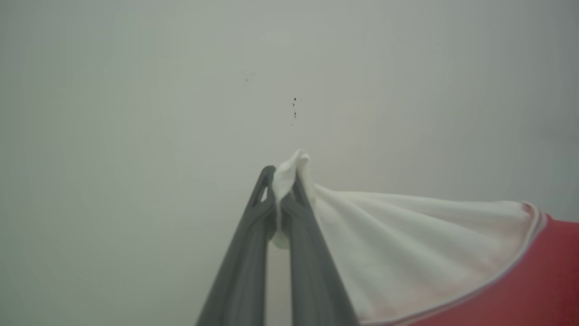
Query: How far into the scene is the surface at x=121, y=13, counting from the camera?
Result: about 411 mm
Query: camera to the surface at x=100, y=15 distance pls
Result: about 407 mm
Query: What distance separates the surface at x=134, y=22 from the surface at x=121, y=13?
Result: about 29 mm
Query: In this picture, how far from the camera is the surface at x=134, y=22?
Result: about 414 mm
